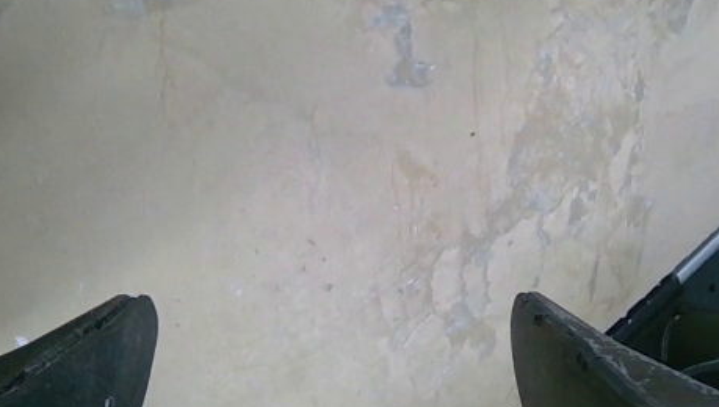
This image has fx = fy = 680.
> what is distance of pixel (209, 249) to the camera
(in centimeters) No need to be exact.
approximately 38 cm
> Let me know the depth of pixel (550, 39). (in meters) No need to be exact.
approximately 0.48 m
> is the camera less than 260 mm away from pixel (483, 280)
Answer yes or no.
no
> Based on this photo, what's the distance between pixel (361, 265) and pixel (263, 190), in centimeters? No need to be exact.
approximately 8 cm
